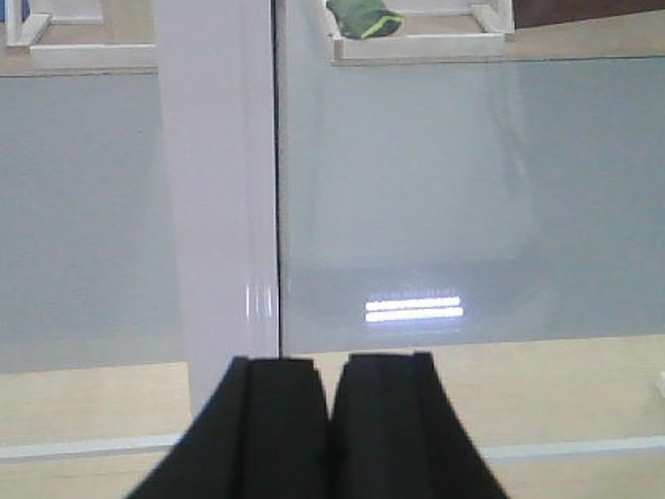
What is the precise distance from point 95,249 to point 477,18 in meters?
0.337

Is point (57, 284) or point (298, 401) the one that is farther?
point (57, 284)

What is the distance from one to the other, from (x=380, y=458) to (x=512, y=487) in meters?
0.896

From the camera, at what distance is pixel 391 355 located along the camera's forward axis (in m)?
0.108

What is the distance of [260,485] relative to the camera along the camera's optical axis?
0.087 m

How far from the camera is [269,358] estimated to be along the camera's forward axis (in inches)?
4.46

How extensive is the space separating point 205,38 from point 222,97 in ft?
0.135

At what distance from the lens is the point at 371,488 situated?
8.3 centimetres

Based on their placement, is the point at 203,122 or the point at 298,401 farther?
the point at 203,122

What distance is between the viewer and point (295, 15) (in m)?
0.505

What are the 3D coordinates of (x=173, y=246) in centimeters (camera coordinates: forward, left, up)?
(60.8, 12.4, 0.2)

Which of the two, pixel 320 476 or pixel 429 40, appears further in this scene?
pixel 429 40

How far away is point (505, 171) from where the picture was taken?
2.011ft

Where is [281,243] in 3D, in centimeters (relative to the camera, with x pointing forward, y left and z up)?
(60.7, 4.0, 0.5)

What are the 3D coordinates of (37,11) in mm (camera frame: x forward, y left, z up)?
(500, 191, 154)

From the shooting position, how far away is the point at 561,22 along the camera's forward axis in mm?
535

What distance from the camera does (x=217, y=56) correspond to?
50.4 centimetres

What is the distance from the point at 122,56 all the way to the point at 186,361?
28.5 centimetres

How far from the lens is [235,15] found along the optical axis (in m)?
0.493

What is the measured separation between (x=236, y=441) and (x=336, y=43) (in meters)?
0.450
